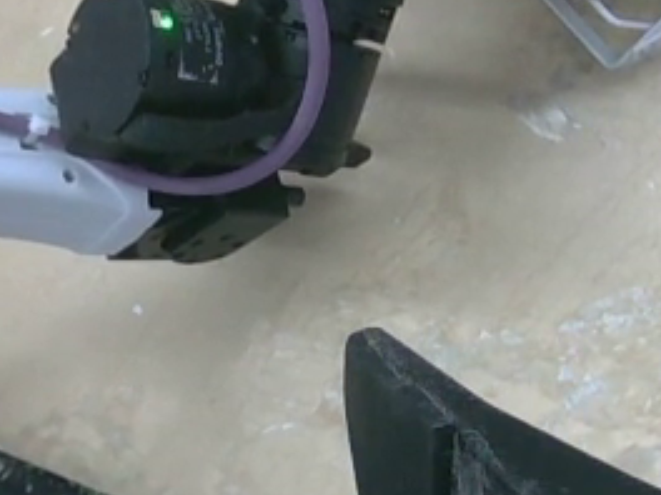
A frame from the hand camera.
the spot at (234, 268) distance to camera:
20.2 inches
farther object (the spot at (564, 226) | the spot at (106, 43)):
The spot at (564, 226)
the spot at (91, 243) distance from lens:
15.8 inches
